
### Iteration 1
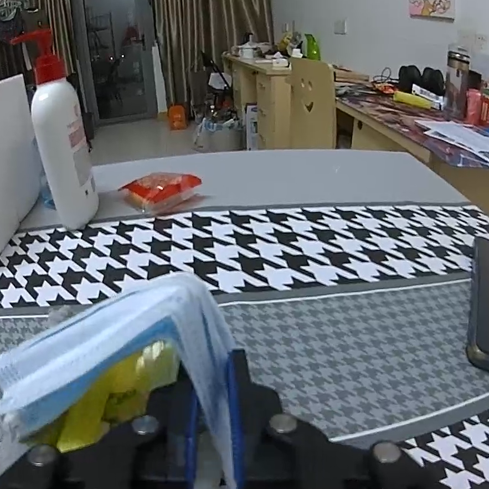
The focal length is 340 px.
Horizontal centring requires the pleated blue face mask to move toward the right.
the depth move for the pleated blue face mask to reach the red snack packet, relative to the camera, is farther

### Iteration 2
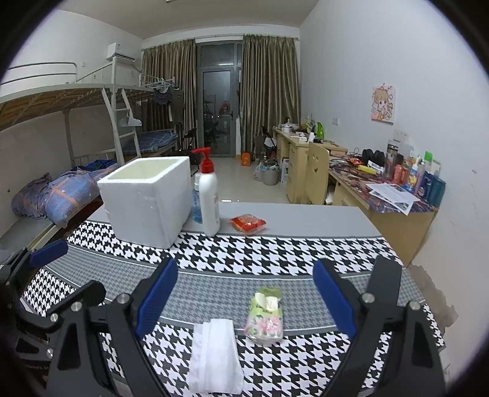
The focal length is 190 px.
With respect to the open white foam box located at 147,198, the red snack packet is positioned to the right in the frame.
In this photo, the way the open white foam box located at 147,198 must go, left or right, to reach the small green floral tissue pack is right.
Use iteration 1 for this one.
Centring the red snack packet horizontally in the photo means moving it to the right.
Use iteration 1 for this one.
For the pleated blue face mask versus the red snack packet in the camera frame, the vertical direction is down.
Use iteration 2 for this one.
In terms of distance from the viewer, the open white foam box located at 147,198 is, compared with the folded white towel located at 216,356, farther.
